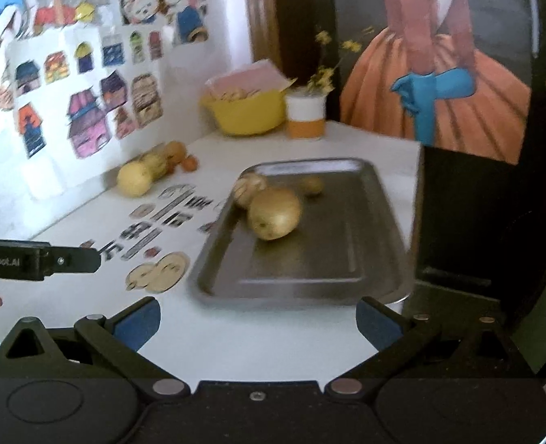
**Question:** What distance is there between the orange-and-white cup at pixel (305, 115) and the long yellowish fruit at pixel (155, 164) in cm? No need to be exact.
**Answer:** 31

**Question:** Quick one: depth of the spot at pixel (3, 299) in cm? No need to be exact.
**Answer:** 26

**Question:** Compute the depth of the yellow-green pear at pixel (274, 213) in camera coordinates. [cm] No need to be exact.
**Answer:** 32

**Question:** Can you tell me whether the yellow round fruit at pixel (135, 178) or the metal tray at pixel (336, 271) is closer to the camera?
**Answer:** metal tray

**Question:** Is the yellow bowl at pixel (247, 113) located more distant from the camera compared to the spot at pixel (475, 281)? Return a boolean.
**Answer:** false

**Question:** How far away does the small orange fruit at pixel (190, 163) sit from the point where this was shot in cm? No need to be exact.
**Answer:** 52

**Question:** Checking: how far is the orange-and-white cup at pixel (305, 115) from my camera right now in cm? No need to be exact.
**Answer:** 58

